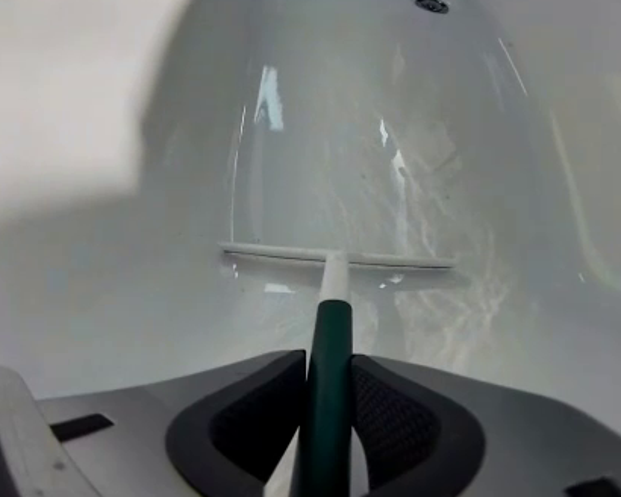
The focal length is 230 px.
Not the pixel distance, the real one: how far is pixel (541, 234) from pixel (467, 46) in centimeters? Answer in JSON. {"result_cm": 34.2}
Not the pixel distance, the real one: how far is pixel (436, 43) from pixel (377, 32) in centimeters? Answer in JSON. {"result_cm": 10.5}
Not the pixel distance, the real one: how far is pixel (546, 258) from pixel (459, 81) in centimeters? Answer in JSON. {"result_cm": 29.8}
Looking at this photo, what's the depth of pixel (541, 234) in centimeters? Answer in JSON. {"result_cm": 22.4}
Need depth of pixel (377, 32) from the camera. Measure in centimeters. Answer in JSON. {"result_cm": 29.2}
